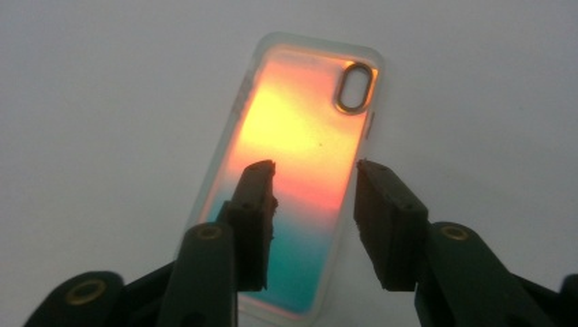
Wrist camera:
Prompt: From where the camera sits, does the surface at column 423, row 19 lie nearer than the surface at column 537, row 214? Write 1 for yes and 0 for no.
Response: 0

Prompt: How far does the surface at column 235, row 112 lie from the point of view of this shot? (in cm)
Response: 17.2 cm

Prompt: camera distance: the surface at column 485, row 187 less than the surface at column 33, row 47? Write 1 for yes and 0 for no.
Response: 1

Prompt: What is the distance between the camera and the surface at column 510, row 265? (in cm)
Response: 13.5 cm

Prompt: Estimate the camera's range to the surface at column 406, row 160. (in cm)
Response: 15.4 cm

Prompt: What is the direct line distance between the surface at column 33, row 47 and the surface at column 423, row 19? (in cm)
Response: 25.6 cm

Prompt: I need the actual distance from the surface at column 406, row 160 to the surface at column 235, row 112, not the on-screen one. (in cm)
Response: 9.8 cm

